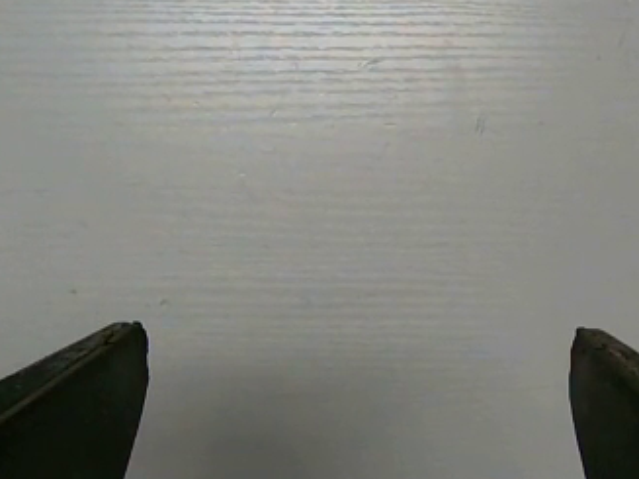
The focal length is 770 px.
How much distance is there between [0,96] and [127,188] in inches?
2.22

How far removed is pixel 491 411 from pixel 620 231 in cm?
9.3

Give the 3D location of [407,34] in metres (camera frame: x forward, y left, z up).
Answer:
(0.303, -0.035, 0.081)

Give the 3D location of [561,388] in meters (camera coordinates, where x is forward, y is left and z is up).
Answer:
(0.319, -0.103, -0.063)

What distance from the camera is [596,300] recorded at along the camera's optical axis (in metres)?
0.317

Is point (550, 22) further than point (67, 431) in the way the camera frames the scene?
Yes

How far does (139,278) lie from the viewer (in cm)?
30.4

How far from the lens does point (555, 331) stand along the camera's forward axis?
12.46 inches

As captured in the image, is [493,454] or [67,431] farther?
[493,454]

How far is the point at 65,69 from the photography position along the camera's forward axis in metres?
0.296

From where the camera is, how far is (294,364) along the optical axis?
1.019 feet

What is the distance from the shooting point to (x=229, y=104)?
11.85 inches

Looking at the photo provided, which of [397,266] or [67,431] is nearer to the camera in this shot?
[67,431]

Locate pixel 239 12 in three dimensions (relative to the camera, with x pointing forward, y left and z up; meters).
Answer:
(0.298, 0.030, 0.087)

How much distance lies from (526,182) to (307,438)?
138 mm

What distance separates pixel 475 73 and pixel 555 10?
0.138 ft

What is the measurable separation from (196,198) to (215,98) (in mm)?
39

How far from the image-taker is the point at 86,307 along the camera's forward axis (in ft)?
0.997

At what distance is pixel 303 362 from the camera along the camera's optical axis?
31.1 centimetres

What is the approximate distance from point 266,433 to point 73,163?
0.130 m

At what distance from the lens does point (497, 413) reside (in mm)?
318
